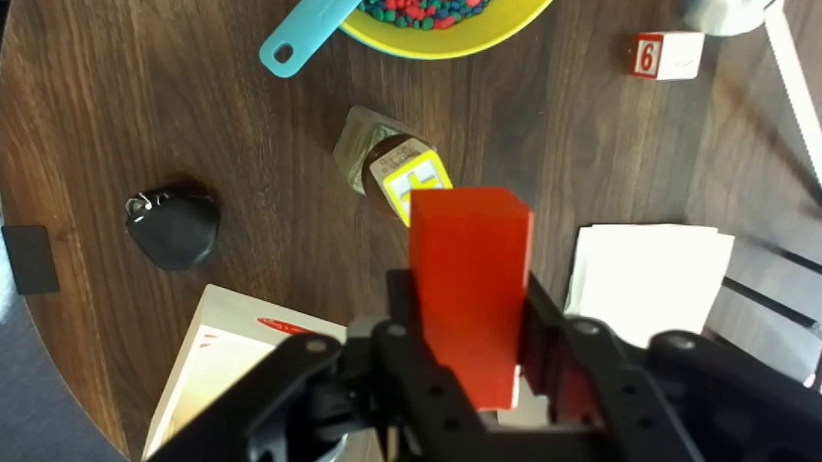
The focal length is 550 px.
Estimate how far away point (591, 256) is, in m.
0.463
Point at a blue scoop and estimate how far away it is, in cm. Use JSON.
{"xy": [327, 5], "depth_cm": 27.8}
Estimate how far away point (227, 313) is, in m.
0.383
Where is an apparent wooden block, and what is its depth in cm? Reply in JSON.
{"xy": [668, 55], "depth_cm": 38.4}
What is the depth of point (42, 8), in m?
0.327
